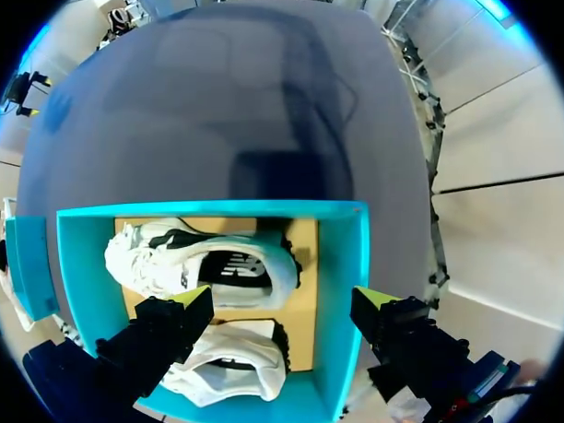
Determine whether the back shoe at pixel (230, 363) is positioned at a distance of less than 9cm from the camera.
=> No.
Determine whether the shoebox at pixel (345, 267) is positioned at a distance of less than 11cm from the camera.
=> No.
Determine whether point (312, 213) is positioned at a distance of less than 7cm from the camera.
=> No.
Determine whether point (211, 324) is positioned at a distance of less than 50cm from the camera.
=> Yes.
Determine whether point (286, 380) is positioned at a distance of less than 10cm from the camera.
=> No.
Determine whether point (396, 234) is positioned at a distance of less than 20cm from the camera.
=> No.
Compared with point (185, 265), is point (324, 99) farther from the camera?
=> Yes.
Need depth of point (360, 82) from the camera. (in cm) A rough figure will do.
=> 31
